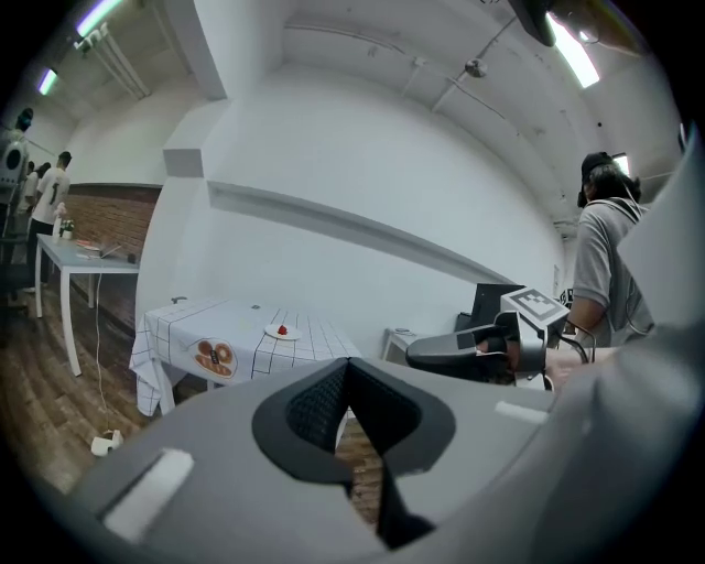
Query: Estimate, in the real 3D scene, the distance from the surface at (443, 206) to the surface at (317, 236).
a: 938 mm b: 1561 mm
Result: a
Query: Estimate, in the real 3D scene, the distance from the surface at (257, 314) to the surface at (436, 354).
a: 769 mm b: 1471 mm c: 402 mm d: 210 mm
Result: a
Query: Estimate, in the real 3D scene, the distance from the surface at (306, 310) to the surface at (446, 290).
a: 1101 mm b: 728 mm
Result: a
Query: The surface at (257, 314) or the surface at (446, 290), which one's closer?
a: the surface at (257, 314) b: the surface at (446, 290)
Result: a
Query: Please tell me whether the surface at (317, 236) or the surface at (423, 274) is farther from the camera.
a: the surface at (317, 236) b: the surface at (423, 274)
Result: b
